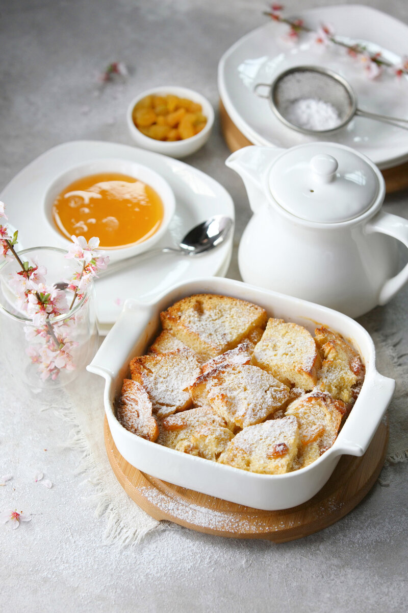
Seen from the camera, which is farther off, the white square baking dish at (224, 475) or the metal spoon at (186, 245)? Answer: The metal spoon.
Camera-to-round wooden coaster at (248, 517) range? Give it in centimeters. Answer: 69.5cm.
I want to know how far the teapot lid at (324, 183) is from the camera. Give it in centimeters. Answer: 74.1cm.
Is the bread slice at (212, 323) set back farther from the camera than the small white bowl at (122, 170)? True or false? Answer: False.
what depth is the spot at pixel (53, 411) at
Give it in centimeters. Answer: 78.8cm.
